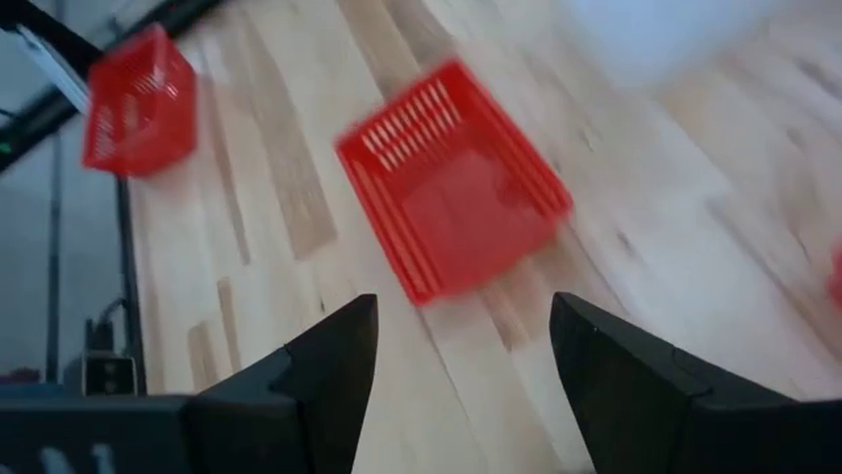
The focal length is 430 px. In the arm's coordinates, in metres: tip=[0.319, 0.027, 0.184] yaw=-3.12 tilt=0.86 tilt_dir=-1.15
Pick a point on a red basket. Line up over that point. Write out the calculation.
Red basket: pixel (466, 202)
Spot straight below the gripper: (565, 380)
Gap right in the image ≈ -0.057 m
Gap up in the image ≈ 0.134 m
Image right, in the arm's axes = (cos(yaw), sin(yaw)) = (cos(-3.12), sin(-3.12)) = (-1.000, -0.022)
Image up, in the arm's axes = (-sin(yaw), cos(yaw)) = (0.022, -1.000)
Move = gap right × image right + gap up × image up = -0.057 × (-1.000, -0.022) + 0.134 × (0.022, -1.000) = (0.060, -0.133) m
Goal = tip + move = (0.319, 0.027) + (0.060, -0.133) = (0.379, -0.106) m
Distance to move = √(0.060² + (-0.133)²) = 0.146 m
Lined up already (within 0.02 m)? 0.146 ≥ 0.02, so no
